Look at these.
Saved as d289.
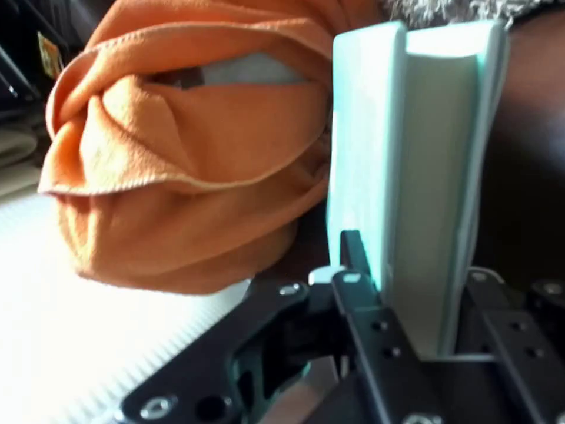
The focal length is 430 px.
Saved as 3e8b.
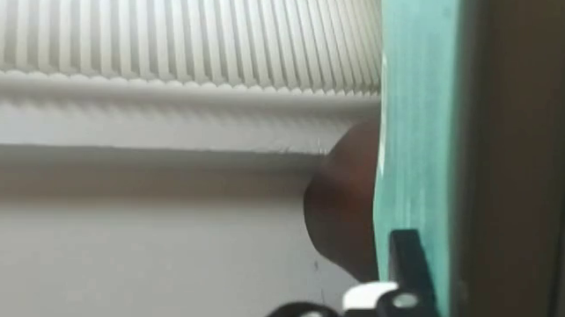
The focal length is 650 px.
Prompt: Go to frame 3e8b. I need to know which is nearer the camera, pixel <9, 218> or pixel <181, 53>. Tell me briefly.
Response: Pixel <9, 218>.

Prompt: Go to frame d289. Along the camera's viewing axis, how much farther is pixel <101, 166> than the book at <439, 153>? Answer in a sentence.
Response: Pixel <101, 166> is farther by 0.217 m.

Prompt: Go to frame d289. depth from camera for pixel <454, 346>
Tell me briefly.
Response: Maybe 0.131 m.

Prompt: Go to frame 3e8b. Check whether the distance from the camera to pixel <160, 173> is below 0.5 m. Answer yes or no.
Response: no

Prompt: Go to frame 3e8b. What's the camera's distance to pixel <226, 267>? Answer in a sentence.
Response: The depth is 0.782 m.

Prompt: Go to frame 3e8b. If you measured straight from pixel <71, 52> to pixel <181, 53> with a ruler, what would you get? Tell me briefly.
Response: Approximately 0.133 m.

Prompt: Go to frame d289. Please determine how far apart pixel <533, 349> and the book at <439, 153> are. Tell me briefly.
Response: Best guess: 0.062 m.

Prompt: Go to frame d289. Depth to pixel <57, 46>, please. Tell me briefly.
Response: Somewhere near 1.250 m.

